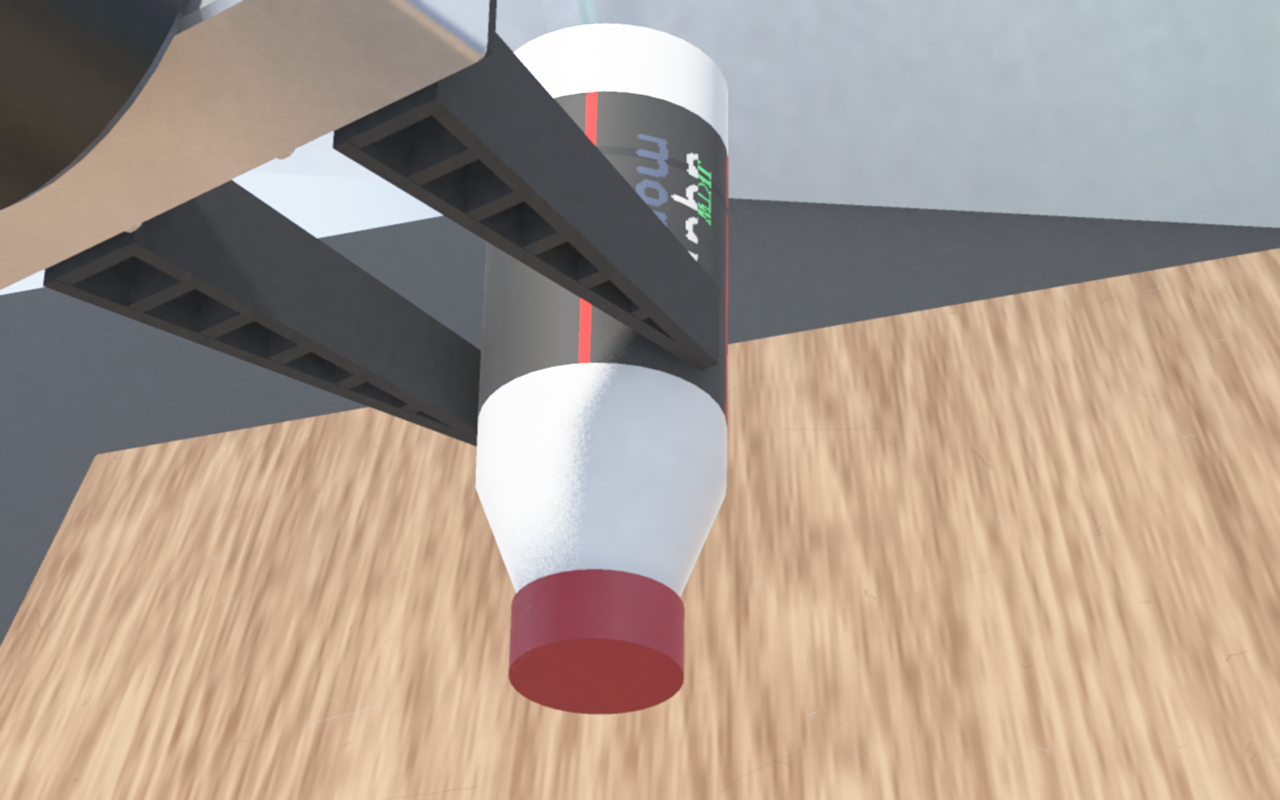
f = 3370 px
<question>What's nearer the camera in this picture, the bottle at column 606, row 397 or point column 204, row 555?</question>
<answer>the bottle at column 606, row 397</answer>
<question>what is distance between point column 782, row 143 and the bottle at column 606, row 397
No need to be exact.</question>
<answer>approximately 4.0 metres</answer>
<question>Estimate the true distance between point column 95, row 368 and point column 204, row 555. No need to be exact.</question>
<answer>approximately 3.3 metres</answer>
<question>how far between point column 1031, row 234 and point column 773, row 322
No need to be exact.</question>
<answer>approximately 0.4 metres</answer>
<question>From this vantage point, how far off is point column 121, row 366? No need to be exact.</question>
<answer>approximately 4.4 metres</answer>
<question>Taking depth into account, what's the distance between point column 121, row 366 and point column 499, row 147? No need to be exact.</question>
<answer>approximately 4.0 metres</answer>
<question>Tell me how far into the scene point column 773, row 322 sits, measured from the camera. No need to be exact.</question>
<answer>approximately 4.1 metres</answer>
